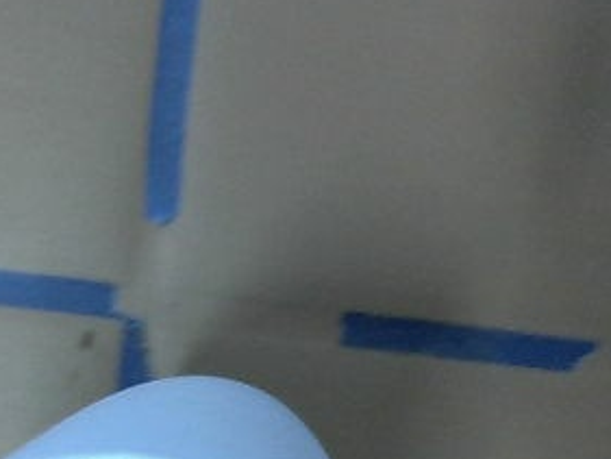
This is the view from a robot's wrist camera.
**What depth does the camera see point [79, 346] at?**
27.9 cm

**So how far away from us is point [66, 279] in this picture?**
27.8 cm

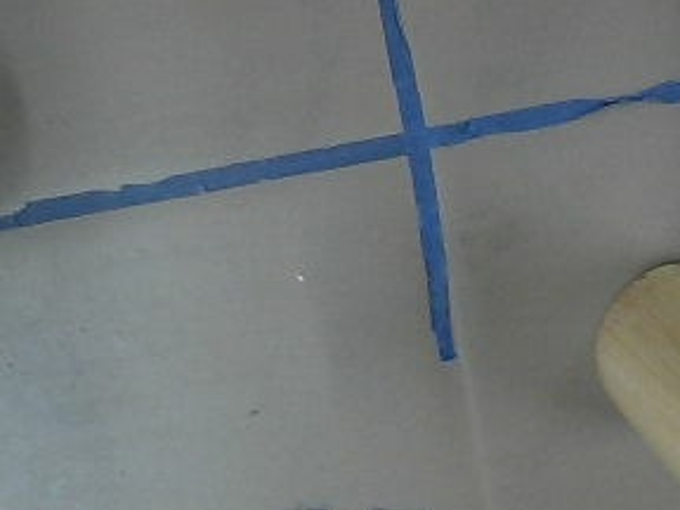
**What depth does the camera see point [232, 331] at?**
49.1 cm

**So how far away from us is point [46, 485] in this picture?**
50.4 cm

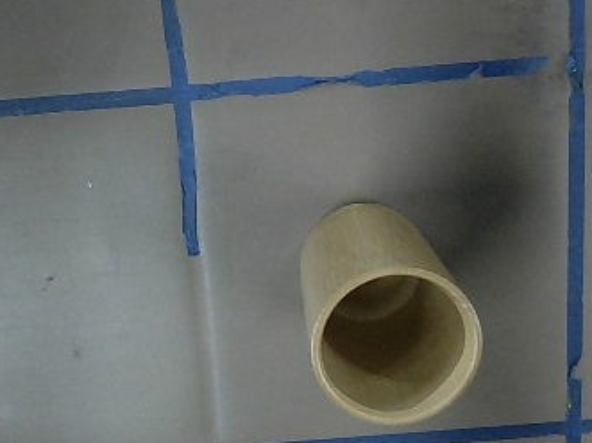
**What depth does the camera see point [376, 175] at?**
50.4 cm

**So how far away from us is point [526, 440] in this picture?**
55.4 cm

